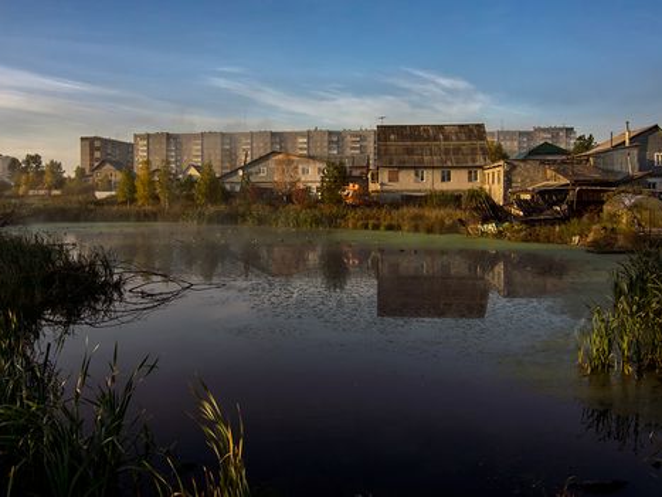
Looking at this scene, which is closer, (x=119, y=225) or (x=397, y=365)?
(x=397, y=365)

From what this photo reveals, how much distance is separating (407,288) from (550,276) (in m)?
4.31

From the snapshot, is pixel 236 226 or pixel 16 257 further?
pixel 236 226

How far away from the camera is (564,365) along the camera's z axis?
8.43 m

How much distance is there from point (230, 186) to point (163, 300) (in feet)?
151

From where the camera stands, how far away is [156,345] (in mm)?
9531

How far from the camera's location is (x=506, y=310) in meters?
12.3

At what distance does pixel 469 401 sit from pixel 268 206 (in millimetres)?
35178

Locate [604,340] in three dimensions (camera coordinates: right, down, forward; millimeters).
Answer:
(3321, 1112, 7971)

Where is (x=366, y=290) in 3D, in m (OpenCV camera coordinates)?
(0.79, 0.94, 14.57)

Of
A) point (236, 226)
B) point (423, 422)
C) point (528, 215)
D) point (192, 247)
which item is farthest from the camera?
point (236, 226)

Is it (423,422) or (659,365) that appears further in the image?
(659,365)

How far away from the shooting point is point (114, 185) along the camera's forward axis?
254 ft

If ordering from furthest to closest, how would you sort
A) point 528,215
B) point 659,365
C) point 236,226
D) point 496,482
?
1. point 236,226
2. point 528,215
3. point 659,365
4. point 496,482

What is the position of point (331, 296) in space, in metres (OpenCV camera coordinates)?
(0.00, 1.01, 13.73)

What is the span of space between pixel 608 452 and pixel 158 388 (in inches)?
187

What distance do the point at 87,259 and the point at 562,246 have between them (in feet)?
57.2

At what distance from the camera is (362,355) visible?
8914 millimetres

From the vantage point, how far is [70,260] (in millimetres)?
15653

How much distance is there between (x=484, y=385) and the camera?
25.0ft

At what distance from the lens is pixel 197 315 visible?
38.7ft

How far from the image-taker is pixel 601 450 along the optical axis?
582cm

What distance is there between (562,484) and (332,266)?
46.0ft
